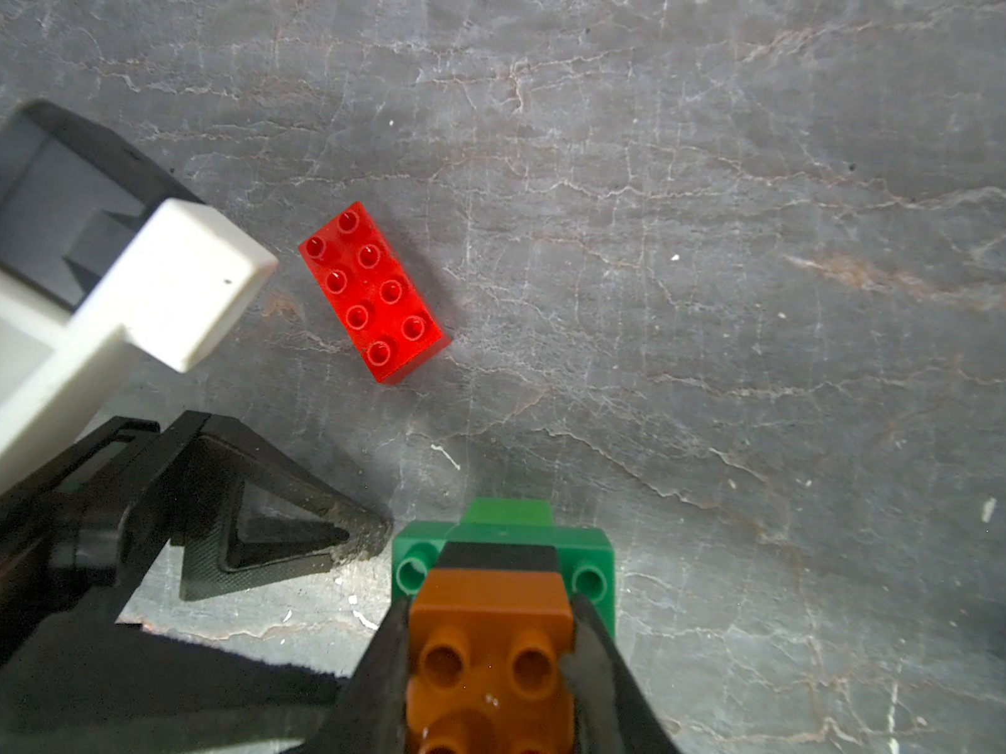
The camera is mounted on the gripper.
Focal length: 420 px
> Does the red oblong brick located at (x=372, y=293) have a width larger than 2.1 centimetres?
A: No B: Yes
B
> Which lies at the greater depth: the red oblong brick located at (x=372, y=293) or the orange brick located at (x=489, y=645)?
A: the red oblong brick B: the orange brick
A
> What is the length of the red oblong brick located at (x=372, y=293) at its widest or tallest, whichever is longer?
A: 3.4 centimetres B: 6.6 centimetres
B
